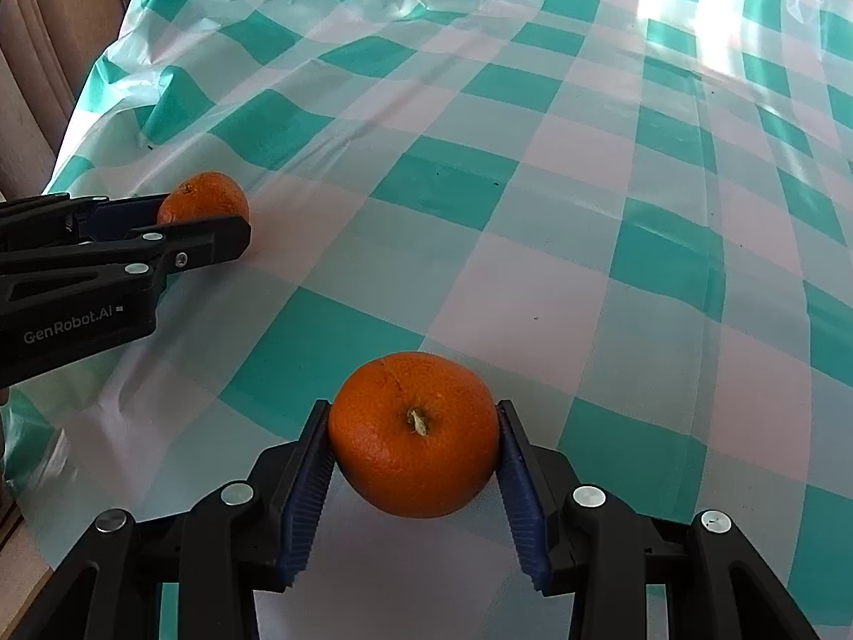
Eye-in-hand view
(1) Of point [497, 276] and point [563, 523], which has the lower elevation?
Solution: Point [497, 276]
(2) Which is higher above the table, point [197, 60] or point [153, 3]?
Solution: Point [153, 3]
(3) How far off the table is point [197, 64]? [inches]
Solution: Approx. 1.1 in
